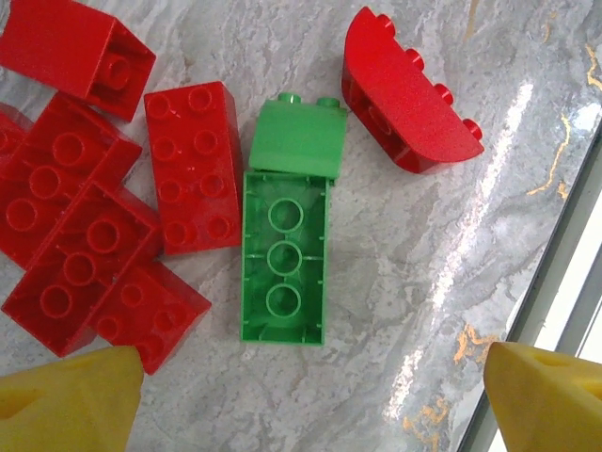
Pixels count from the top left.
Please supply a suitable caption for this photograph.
Red and green toy bricks on a marbled surface
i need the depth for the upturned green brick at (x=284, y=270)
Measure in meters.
0.141
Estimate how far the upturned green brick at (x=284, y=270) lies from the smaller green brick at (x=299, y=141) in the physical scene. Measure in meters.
0.048
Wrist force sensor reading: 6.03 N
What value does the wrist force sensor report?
The wrist force sensor reports 6.03 N.
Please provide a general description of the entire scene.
Several red and two green toy building bricks lie on a grey, marble-patterned surface, some upright and others turned over or on their sides. Yellow gripper fingers are visible at the lower left and lower right edges, and a pale metallic strip runs along the right side.
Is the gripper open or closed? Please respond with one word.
Open
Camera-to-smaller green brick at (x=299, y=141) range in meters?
0.131
